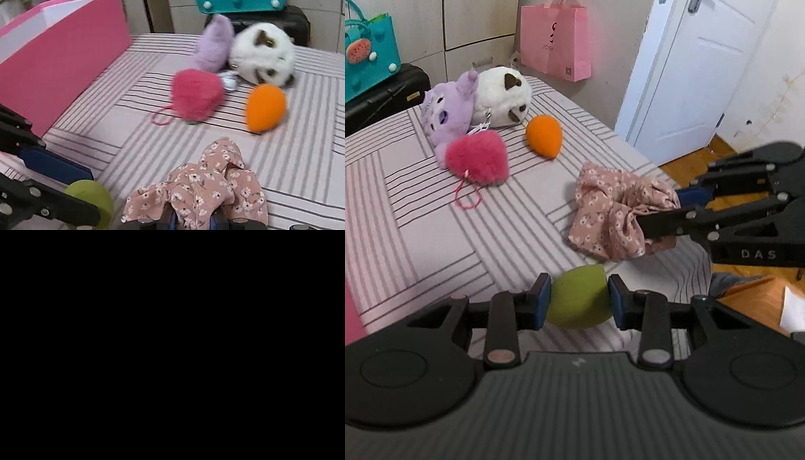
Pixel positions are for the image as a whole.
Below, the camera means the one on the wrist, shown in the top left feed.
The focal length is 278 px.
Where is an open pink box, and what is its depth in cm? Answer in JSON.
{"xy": [47, 54], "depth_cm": 29.1}
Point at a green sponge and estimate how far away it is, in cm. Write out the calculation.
Location: (95, 195)
Opposite edges: (77, 180), (111, 221)
Span in the image = √((111 - 77)² + (221 - 180)²) = 53 px
Actual span ≈ 3.7 cm
Depth = focal length · actual span / span in the image = 278 · 3.7 / 53 = 19.4 cm
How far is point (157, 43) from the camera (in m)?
0.447
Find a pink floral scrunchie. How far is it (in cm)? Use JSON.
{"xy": [199, 188], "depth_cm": 13.3}
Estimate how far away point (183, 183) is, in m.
0.135
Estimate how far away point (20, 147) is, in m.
0.171
